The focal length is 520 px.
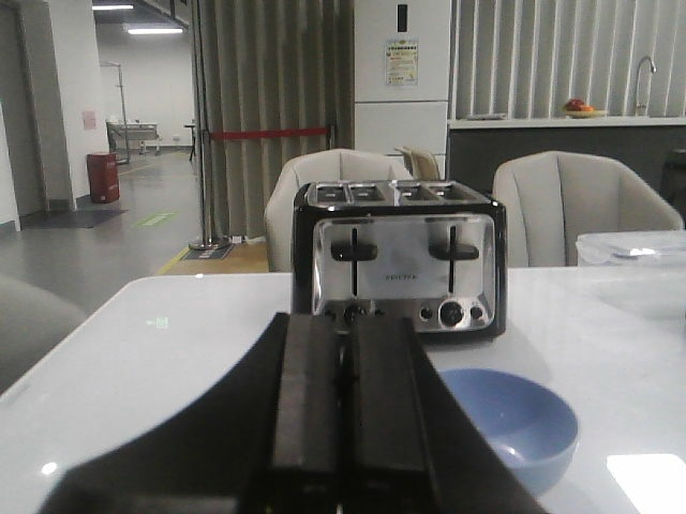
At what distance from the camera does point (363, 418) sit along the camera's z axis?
3.13 inches

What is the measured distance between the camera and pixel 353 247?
1.955 ft

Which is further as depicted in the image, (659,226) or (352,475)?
(659,226)

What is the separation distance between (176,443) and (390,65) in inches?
121.83

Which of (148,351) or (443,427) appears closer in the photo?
(443,427)

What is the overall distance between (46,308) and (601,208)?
4.136ft

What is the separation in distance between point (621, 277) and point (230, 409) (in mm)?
914

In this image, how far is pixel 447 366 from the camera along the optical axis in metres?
0.585

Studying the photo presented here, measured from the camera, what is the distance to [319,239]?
59.8cm

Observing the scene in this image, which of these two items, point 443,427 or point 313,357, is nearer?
point 443,427

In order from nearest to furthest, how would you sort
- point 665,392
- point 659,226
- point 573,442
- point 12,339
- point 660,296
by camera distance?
point 573,442, point 665,392, point 12,339, point 660,296, point 659,226

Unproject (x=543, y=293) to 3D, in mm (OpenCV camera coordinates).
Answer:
(304, 92, 802)

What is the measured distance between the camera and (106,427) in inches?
18.91

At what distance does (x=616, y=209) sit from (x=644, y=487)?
1097mm

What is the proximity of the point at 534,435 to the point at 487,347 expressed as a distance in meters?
0.205

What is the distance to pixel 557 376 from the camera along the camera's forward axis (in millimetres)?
561

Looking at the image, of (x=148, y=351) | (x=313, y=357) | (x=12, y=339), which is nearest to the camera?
(x=313, y=357)

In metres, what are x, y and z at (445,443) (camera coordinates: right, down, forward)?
(0.014, 0.030, 0.075)

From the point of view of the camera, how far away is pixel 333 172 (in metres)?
1.489

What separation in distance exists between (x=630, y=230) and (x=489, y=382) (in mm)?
1069

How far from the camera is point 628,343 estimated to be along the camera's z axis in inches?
24.99

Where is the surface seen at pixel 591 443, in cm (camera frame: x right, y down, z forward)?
(21.0, 17.9, 45.0)

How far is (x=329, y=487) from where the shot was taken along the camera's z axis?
7.1 centimetres
